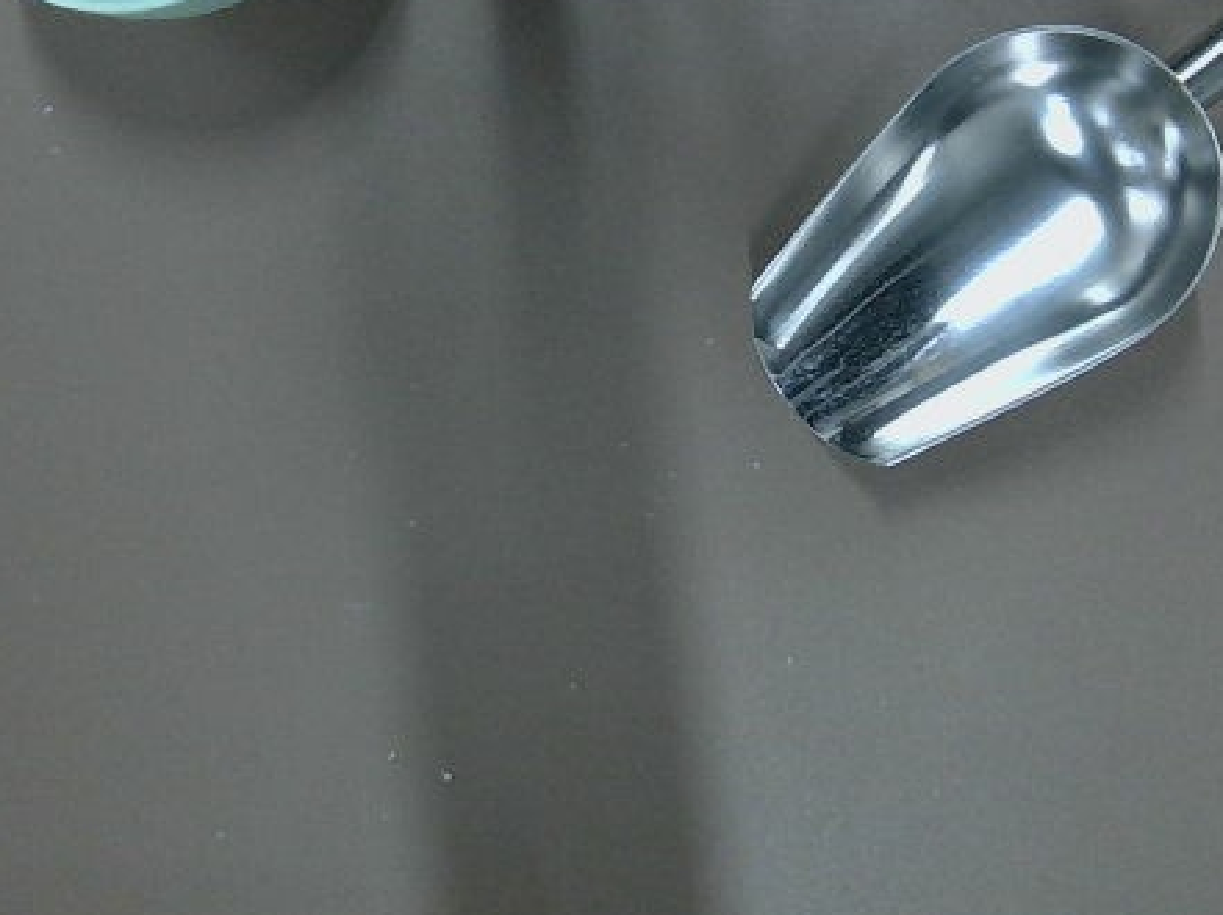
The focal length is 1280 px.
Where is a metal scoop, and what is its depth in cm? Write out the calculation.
Position in the image: (1027, 220)
Opposite edges: (1024, 30), (1218, 224)
Size in the image = sqrt((1218 - 1024)^2 + (224 - 30)^2) = 274 px
Real size: about 7.8 cm
Depth = focal length * real size / size in the image = 1280 * 7.8 / 274 = 36.4 cm
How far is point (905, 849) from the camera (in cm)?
40.5
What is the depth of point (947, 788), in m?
0.404
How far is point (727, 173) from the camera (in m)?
0.416
